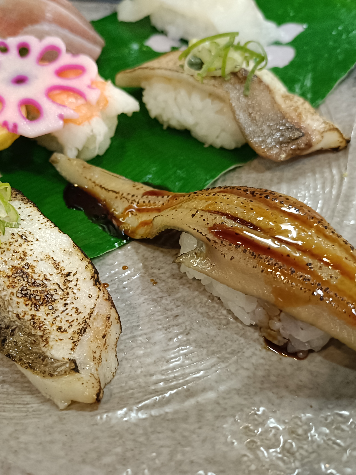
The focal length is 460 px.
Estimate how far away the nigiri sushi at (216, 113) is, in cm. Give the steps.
Edges: (115, 80), (342, 133)
Physical span ≈ 8.3 cm
Span in pixels = √((342 − 115)² + (133 − 80)²) = 233 px
Distance from the camera = focal length × physical span / span in pixels = 460 × 8.3 / 233 = 16.4 cm
